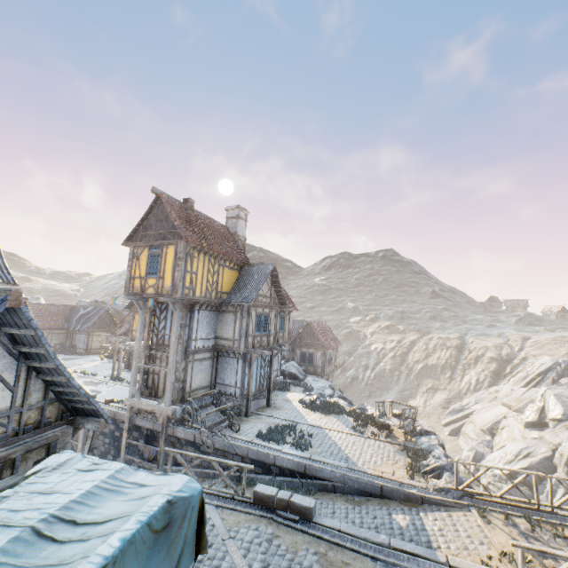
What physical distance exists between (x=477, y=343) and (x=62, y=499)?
70235 millimetres

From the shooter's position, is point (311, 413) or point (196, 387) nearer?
point (196, 387)

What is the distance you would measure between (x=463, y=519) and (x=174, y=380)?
1448cm

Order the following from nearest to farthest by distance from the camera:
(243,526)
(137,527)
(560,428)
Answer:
(137,527) → (243,526) → (560,428)

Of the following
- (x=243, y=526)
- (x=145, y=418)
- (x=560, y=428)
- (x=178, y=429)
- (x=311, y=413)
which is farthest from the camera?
(x=560, y=428)

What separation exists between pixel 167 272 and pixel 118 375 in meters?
15.3

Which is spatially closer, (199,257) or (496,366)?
(199,257)

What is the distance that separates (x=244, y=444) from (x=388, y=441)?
7.66 meters

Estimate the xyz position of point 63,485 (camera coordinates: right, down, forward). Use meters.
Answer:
(-3.83, 3.51, 4.94)

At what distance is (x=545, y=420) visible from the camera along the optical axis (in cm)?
2922

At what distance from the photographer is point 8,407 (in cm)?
560

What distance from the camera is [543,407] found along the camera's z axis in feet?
98.9

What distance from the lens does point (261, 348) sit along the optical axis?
19.4 metres

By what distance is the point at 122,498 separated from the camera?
4902 millimetres

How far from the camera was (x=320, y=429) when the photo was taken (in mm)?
16469

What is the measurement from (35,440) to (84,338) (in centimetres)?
3647

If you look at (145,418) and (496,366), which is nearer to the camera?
(145,418)

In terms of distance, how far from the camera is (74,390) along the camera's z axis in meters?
6.20

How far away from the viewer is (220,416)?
15.4 meters

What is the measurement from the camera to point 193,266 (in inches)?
628

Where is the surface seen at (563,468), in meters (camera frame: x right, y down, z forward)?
(23.19, 15.30, 23.59)

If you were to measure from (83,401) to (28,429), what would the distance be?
100 cm

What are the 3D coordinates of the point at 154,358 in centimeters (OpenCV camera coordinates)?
(-788, 458, 1733)
